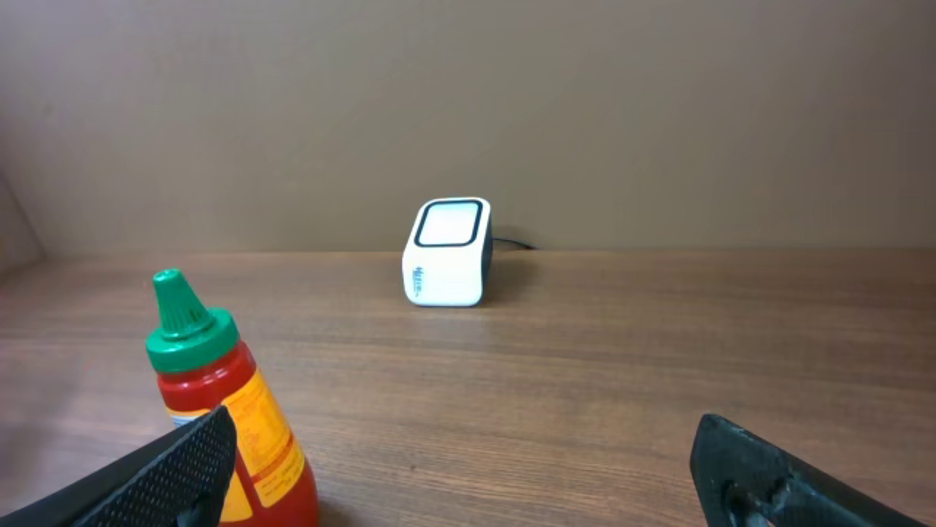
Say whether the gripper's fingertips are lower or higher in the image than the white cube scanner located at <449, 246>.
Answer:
The gripper's fingertips are lower in the image.
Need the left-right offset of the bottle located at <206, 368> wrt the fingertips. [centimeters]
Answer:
Looks like 11.9 centimeters left.
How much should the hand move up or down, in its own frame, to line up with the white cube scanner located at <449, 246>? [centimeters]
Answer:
For the arm to point straight at the white cube scanner located at <449, 246>, its up/down shift in the gripper's own frame is 12.8 centimeters down.
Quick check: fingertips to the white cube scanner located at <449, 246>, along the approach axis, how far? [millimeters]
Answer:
Something like 404 millimeters.
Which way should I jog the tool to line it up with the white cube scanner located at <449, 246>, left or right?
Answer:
For the white cube scanner located at <449, 246>, it's left.
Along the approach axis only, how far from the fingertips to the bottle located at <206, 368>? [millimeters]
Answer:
105 millimeters along the approach axis.
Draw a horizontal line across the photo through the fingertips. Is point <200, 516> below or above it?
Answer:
Point <200, 516> appears below the fingertips in the photo.
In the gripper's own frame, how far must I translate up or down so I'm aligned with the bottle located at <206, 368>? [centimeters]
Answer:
The up/down move of the end effector in its own frame that lines it up with the bottle located at <206, 368> is 6.4 centimeters down.
